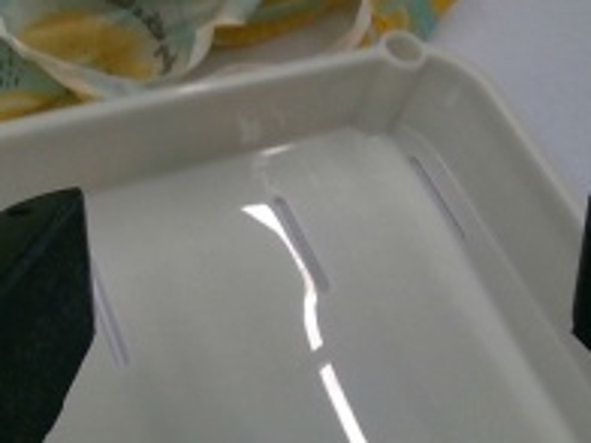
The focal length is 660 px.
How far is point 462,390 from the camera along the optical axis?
8.04 inches

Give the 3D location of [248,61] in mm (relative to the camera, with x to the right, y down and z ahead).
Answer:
(-18, -60, 241)

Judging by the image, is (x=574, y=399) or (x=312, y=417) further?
(x=574, y=399)

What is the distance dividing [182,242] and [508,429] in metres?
0.113

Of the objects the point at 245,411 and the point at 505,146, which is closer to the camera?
the point at 245,411

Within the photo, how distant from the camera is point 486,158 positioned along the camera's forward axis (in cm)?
22.1

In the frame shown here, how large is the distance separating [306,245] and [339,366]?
39 mm

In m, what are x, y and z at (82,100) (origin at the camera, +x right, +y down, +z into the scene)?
(-0.066, -0.037, 0.198)

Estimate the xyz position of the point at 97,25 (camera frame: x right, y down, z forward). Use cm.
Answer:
(-6.1, -6.0, 19.7)

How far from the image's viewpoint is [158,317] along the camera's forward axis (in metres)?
0.189

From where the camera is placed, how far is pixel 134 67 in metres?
0.201

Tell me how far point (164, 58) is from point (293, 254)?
0.074m

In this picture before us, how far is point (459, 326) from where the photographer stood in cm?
21.4

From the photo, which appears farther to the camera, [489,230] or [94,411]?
[489,230]

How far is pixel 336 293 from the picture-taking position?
208 millimetres

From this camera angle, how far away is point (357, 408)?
19.3 centimetres

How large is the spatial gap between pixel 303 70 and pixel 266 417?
10.3 cm

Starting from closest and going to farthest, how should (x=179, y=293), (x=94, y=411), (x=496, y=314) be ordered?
1. (x=94, y=411)
2. (x=179, y=293)
3. (x=496, y=314)

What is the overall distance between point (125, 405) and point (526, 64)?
0.712ft

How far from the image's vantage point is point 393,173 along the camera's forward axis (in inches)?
9.27

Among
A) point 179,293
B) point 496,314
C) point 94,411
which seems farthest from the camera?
point 496,314

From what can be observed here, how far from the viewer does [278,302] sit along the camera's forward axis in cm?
20.1

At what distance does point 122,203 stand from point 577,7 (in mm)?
243
